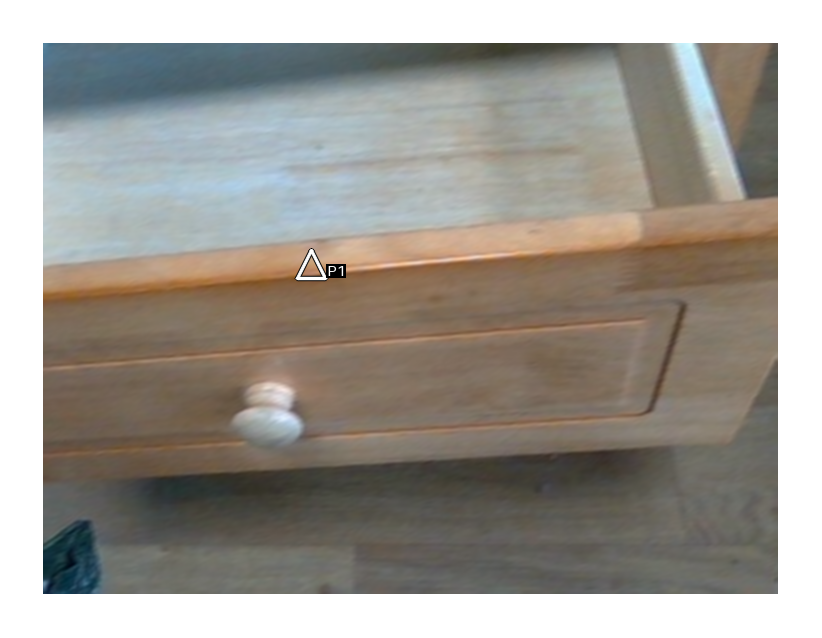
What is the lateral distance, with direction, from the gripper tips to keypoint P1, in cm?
left: 2.1
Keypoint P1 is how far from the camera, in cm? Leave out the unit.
24.5
